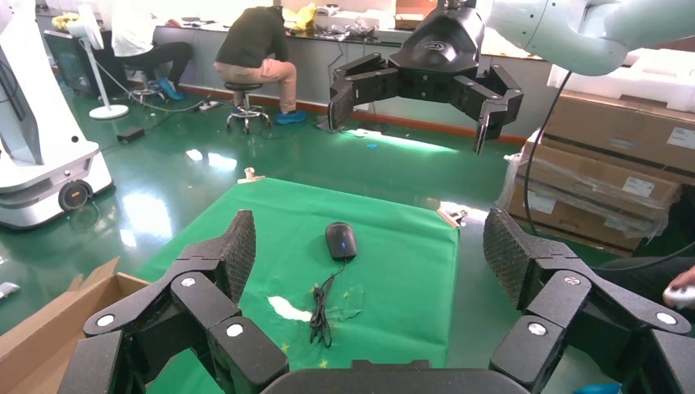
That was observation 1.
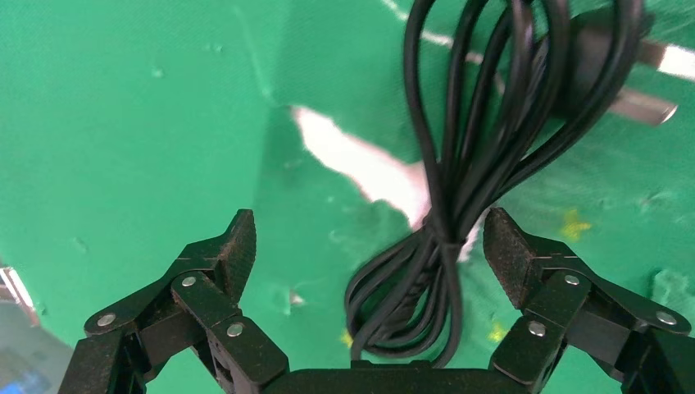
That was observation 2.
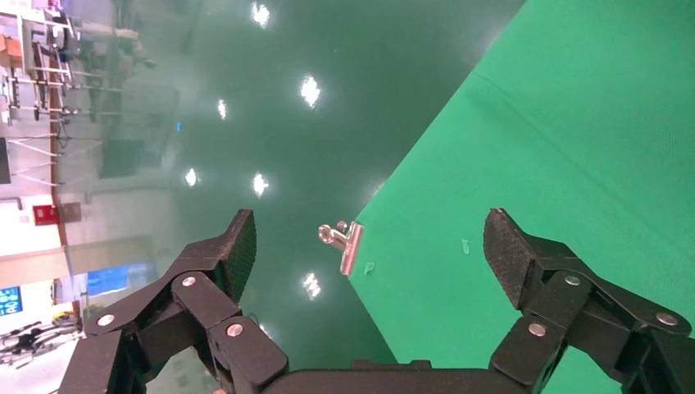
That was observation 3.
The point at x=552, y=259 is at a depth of 115 mm.
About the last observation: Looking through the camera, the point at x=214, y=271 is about 112 mm away.
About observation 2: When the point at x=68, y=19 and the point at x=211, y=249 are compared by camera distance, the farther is the point at x=68, y=19.
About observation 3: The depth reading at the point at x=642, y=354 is 89 mm.
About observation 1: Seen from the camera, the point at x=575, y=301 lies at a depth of 93 mm.
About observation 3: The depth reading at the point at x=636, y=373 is 91 mm.
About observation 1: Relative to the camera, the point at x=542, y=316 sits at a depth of 88 mm.
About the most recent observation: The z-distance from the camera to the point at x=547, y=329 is 85 mm.
